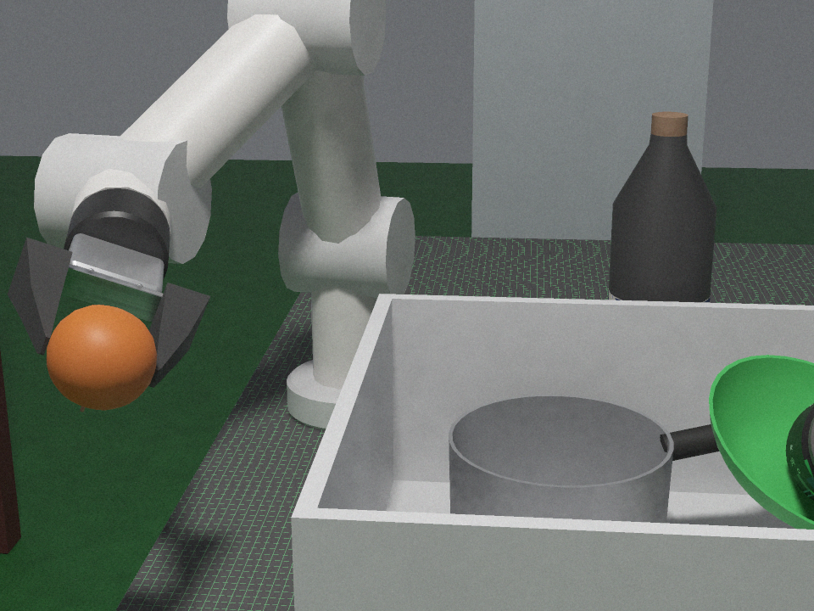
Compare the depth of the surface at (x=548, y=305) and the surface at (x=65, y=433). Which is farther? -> the surface at (x=65, y=433)
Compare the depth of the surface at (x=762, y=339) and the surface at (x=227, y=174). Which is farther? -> the surface at (x=227, y=174)
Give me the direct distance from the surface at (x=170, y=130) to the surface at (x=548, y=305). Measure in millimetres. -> 336 millimeters
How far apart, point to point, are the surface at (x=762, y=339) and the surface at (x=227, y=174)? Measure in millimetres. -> 4397 millimeters
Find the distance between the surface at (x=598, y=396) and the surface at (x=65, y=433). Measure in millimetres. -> 1948 millimeters
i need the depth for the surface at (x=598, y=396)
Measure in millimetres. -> 1063 millimeters
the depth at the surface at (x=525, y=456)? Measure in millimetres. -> 1053 millimeters
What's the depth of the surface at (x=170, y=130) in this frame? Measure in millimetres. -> 990 millimeters
